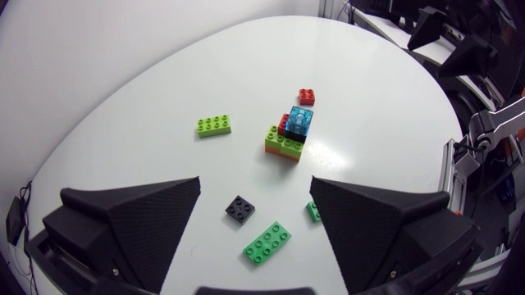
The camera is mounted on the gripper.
gripper aperture needed for the black brick @ (x=239, y=208), in metres? 0.032
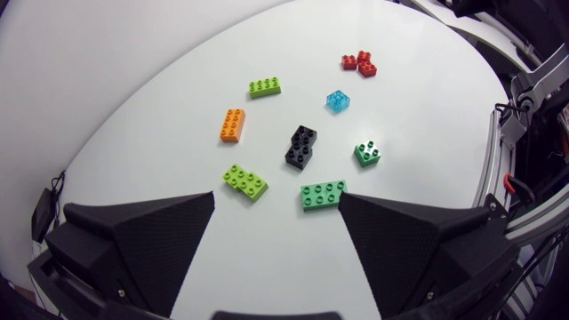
gripper aperture needed for the green brick, in metres? 0.033
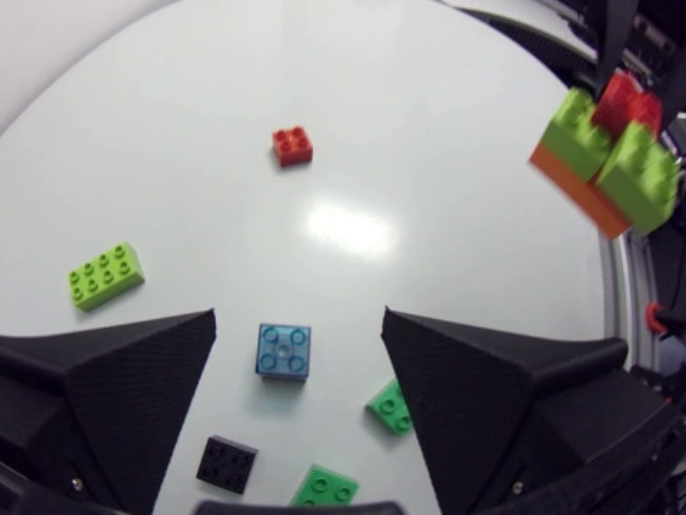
gripper aperture needed for the blue brick, in metres? 0.030
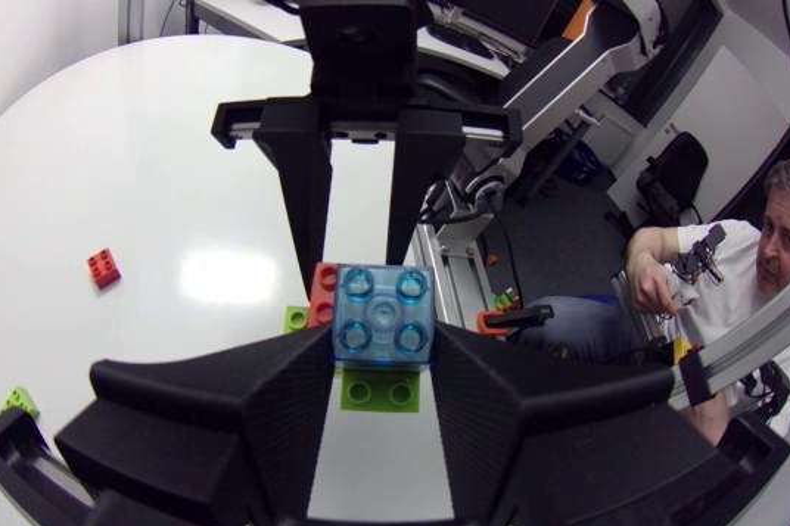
gripper aperture needed for the translucent blue brick, in metres? 0.030
